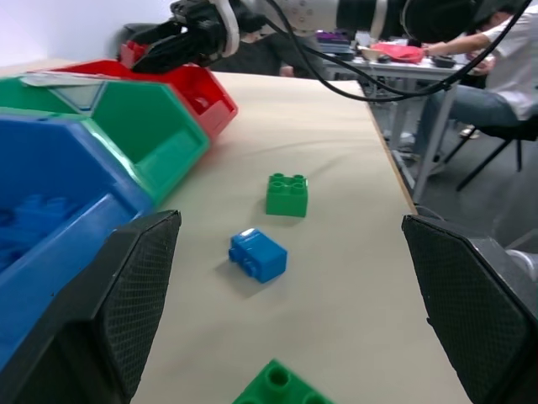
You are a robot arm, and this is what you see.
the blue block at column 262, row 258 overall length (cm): 3.8
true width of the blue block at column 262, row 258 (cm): 2.5
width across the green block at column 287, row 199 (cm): 3.2
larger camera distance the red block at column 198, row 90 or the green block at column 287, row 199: red block
